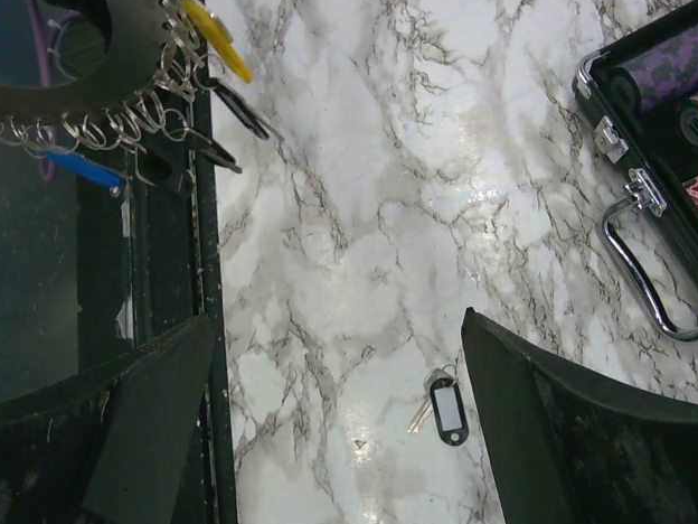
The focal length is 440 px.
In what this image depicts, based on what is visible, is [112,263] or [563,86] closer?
[563,86]

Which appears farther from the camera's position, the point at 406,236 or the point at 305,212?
the point at 305,212

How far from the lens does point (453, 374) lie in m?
0.325

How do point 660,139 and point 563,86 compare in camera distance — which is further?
point 563,86

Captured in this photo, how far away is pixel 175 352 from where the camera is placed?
0.120 metres

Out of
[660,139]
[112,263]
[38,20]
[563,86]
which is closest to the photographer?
[660,139]

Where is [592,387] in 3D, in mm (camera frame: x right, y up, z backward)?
(47, -24, -83)

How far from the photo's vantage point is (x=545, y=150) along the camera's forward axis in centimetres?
33.5

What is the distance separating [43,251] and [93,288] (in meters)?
0.079

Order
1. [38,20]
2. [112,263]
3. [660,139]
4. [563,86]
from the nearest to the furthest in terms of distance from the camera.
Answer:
[660,139] → [563,86] → [112,263] → [38,20]

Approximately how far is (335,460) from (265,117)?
11.88 inches

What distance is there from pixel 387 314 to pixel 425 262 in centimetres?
5.0

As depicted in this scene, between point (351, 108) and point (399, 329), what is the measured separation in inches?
7.68

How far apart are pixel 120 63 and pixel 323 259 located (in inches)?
8.34

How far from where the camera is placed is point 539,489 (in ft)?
0.295

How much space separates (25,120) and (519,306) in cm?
30.9

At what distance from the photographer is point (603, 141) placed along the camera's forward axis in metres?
0.294

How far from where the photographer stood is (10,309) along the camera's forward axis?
1.454 feet

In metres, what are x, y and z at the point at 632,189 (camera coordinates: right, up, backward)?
(0.186, 0.047, -0.284)

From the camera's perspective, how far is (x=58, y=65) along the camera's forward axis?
18.98 inches

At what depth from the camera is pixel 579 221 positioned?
320mm

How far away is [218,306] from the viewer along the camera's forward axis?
38.8 centimetres

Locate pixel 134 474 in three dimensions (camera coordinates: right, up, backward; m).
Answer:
(-0.048, -0.047, -0.097)
